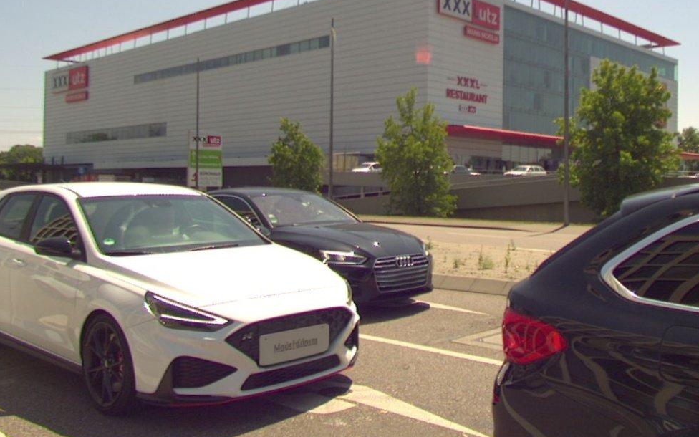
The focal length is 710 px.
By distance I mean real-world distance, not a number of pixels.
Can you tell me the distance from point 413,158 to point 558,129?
9.47 meters

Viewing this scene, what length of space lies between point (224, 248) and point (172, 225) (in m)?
1.43

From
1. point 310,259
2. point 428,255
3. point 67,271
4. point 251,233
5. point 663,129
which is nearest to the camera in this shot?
point 67,271

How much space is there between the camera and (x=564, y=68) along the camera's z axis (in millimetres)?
29703

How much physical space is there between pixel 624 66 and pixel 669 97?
8.34ft

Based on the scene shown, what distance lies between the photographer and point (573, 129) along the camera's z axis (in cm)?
3487

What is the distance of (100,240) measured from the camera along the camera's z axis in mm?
5145

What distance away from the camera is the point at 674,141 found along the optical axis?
3317 centimetres

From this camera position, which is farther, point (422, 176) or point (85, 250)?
point (422, 176)

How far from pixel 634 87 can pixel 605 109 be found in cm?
174

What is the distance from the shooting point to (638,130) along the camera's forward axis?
33.0m

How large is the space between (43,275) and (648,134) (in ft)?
103

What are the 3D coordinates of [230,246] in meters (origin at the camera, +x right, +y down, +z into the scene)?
(-0.88, 0.20, 5.49)

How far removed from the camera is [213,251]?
5152 mm

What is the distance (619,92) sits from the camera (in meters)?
34.0

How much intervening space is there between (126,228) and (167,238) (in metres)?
1.12

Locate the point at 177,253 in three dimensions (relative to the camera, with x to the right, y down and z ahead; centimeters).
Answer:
(-118, 23, 507)

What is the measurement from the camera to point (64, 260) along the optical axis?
517 centimetres

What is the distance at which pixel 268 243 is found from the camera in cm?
599

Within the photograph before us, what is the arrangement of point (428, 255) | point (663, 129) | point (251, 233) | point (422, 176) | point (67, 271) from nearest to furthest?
point (67, 271)
point (251, 233)
point (428, 255)
point (663, 129)
point (422, 176)

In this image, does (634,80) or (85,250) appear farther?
(634,80)

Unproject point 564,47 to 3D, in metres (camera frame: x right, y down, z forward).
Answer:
(9.28, -7.12, 29.85)
